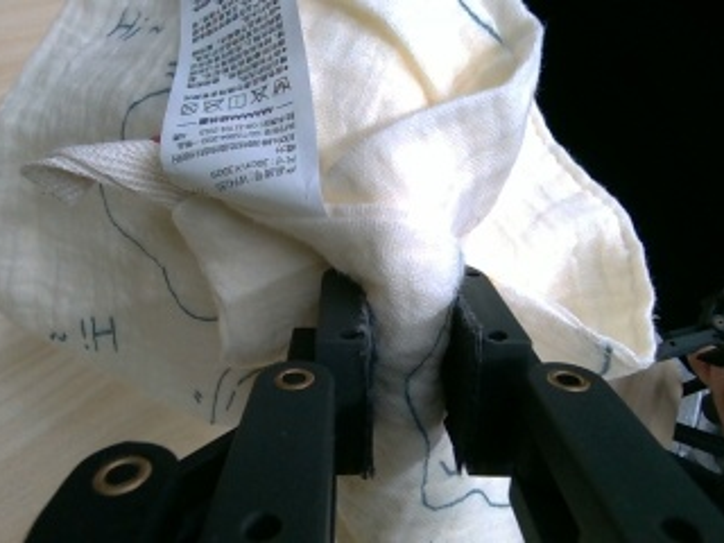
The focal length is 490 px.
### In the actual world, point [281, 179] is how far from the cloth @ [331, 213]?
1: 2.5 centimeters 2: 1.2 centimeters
2: 1.2 centimeters

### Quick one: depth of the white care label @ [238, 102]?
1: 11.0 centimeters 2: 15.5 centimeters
1: 11.0 centimeters

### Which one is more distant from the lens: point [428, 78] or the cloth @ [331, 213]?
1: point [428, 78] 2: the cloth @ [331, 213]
1: point [428, 78]

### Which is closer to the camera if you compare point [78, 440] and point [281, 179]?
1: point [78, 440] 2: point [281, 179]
2: point [281, 179]

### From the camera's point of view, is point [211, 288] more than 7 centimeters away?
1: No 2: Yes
2: Yes

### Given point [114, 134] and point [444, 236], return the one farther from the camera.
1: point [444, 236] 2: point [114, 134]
2: point [114, 134]

